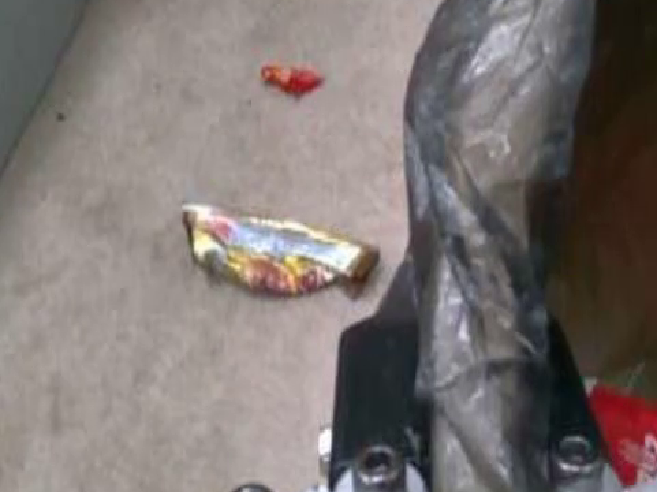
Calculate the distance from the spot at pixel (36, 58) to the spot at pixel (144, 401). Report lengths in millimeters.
Best guess: 437 mm.
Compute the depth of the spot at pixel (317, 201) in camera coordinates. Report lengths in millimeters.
775 mm.
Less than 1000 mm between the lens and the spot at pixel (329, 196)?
Yes
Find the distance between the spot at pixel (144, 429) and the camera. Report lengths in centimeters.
Somewhere near 63 cm.
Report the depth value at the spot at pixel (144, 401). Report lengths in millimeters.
It's roughly 652 mm from the lens.
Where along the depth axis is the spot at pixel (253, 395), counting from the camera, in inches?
Approximately 25 in.
